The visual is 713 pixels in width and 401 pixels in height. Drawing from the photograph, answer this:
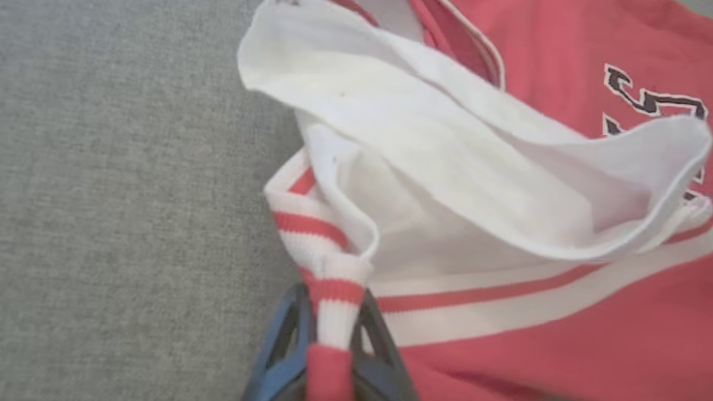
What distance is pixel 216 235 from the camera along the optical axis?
12.4 centimetres

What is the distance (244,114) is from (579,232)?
4.06 inches

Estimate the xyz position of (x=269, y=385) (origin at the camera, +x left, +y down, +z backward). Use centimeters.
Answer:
(1.4, 2.9, -7.2)

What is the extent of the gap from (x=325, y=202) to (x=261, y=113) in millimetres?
62

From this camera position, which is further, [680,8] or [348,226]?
[680,8]

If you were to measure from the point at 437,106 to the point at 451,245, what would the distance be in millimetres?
37

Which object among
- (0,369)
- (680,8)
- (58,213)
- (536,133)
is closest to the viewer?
(0,369)

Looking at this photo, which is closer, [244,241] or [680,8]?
[244,241]

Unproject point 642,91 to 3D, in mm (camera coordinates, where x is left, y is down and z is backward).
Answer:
(-132, -50, -231)

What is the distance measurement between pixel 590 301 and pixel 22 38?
0.588ft

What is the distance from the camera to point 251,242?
12.7cm

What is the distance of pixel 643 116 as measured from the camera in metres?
0.217

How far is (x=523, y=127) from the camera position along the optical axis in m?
0.135

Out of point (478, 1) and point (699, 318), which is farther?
point (478, 1)

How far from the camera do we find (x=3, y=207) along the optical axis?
0.108m

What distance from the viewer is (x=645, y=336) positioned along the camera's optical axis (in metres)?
0.141

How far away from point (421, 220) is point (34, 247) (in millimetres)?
92

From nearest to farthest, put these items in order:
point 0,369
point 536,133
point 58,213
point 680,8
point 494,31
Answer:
point 0,369 → point 58,213 → point 536,133 → point 494,31 → point 680,8

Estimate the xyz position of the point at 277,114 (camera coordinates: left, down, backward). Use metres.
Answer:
(0.025, -0.027, -0.153)

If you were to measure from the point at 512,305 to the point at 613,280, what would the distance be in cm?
3.6

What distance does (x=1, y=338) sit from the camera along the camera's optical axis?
0.311 ft

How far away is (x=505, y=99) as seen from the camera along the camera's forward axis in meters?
0.140

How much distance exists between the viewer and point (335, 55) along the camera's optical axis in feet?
0.430
